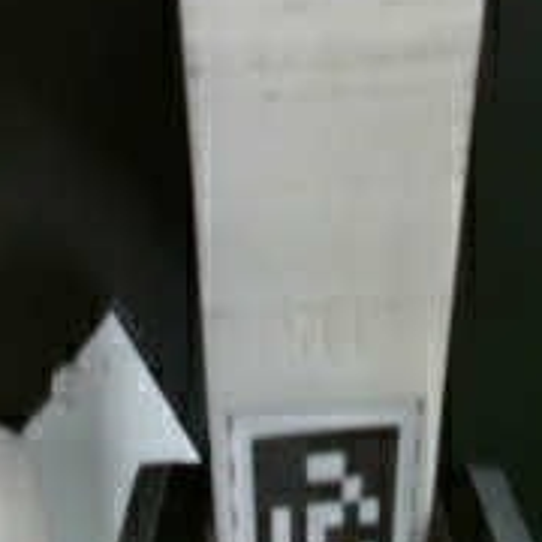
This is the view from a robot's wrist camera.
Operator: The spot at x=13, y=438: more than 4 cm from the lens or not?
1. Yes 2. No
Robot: 1
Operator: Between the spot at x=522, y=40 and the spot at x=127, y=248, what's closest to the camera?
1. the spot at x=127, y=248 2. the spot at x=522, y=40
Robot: 1
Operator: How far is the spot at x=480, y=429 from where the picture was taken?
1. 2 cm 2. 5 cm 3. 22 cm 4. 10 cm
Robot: 3
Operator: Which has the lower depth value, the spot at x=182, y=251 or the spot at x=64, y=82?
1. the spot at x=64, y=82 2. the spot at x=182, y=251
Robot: 1
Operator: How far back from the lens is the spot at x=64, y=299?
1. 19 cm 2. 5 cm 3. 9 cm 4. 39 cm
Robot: 3
